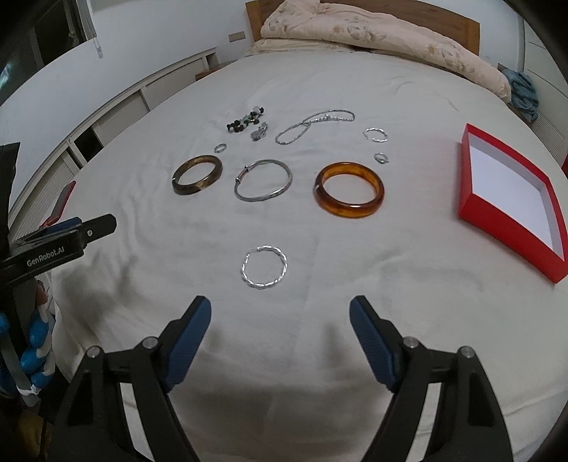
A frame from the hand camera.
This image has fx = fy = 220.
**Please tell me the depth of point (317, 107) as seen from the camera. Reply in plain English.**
The camera is separated from point (317, 107) by 357 mm.

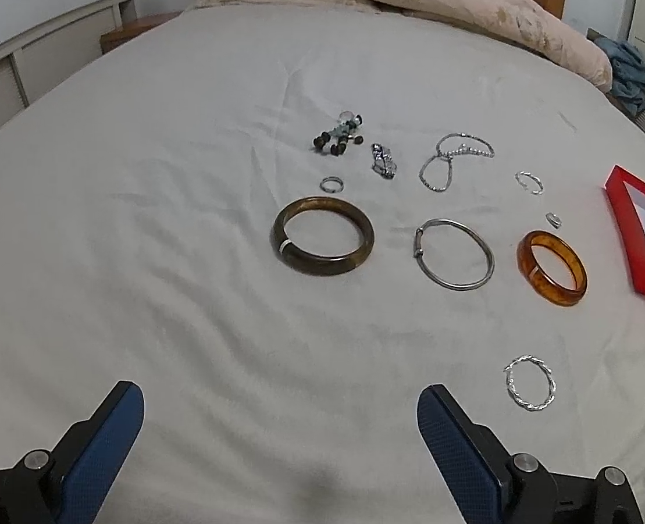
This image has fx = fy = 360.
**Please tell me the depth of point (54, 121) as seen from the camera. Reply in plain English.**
The camera is separated from point (54, 121) by 424 mm.

